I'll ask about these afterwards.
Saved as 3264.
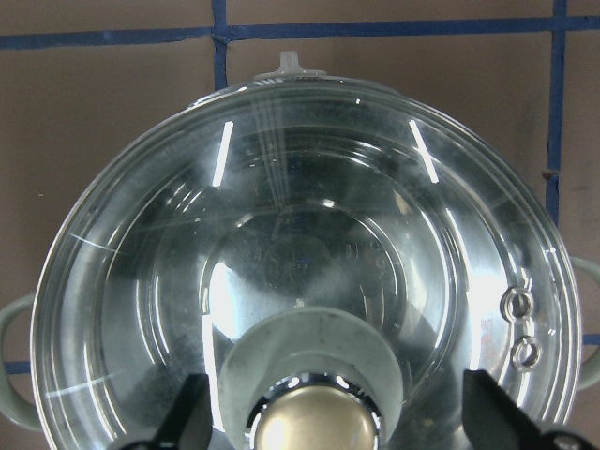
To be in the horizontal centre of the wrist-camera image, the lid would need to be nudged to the left.
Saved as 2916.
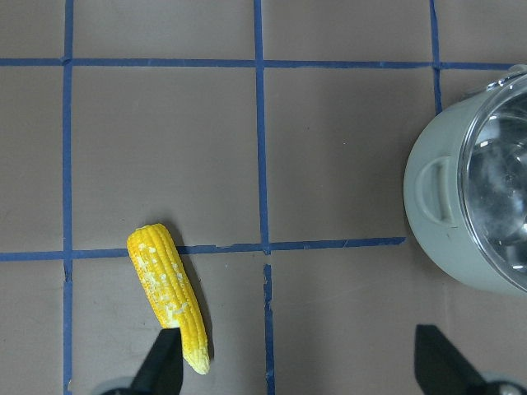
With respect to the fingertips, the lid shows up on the right side of the frame.
